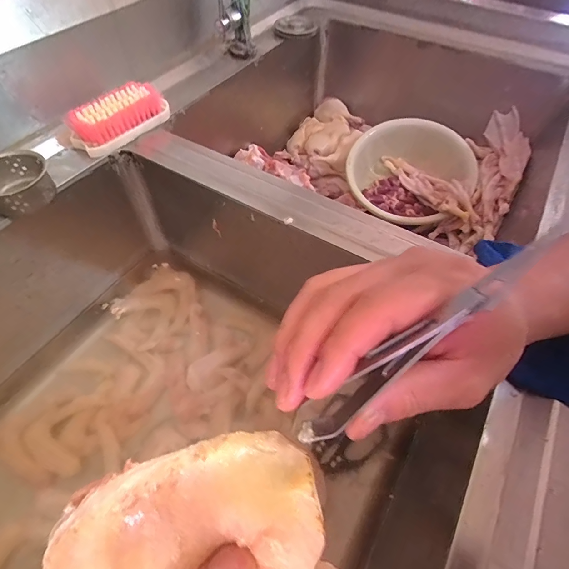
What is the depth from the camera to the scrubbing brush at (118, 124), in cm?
45.7
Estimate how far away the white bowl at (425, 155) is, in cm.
72.7
